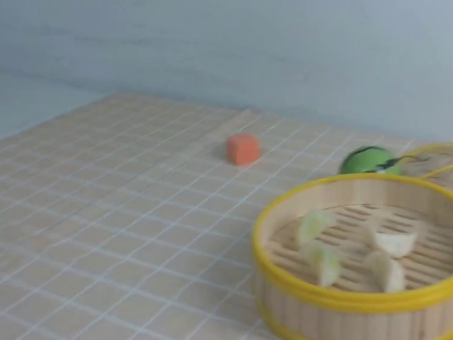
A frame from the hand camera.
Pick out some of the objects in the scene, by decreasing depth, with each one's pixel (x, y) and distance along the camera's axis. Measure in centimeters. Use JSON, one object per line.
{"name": "orange block", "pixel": [242, 148], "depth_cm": 80.3}
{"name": "green round object", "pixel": [365, 158], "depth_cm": 64.6}

